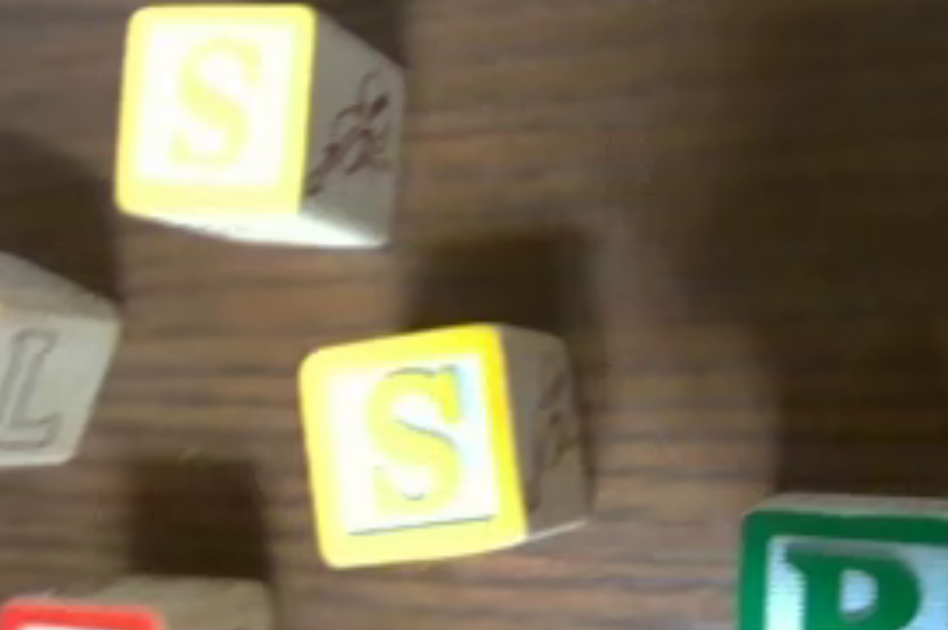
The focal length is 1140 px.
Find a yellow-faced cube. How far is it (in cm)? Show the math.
Position in the image: (260, 113)
Edges: (124, 112), (400, 136)
Size in pixels = √((400 - 124)² + (136 - 112)²) = 277 px
Physical size ≈ 4.0 cm
Distance from the camera = focal length × physical size / size in pixels = 1140 × 4.0 / 277 = 16.5 cm
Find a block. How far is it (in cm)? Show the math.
Position in the image: (439, 407)
Edges: (308, 461), (579, 425)
Size in pixels = √((579 - 308)² + (461 - 425)²) = 273 px
Physical size ≈ 3.9 cm
Distance from the camera = focal length × physical size / size in pixels = 1140 × 3.9 / 273 = 16.3 cm
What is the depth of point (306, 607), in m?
0.191
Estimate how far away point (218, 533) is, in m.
0.195
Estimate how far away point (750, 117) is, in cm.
17.3
